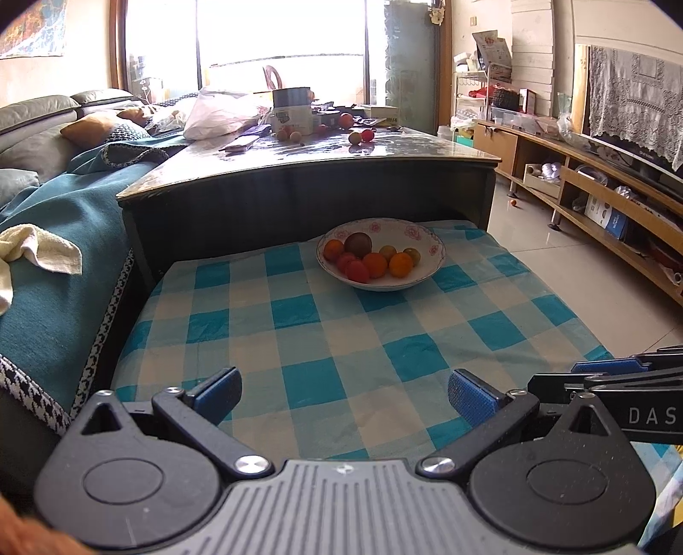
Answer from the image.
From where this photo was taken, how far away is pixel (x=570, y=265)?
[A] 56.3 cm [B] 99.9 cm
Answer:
B
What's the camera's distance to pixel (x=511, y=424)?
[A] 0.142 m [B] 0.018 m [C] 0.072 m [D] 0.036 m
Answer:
C
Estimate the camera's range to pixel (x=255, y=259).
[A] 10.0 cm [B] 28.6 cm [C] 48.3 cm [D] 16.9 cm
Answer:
C
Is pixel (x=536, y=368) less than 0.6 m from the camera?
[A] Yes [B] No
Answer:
A
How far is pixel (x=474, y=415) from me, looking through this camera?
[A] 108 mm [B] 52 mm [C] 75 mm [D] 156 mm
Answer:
A
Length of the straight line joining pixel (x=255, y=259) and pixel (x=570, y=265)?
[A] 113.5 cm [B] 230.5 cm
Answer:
A
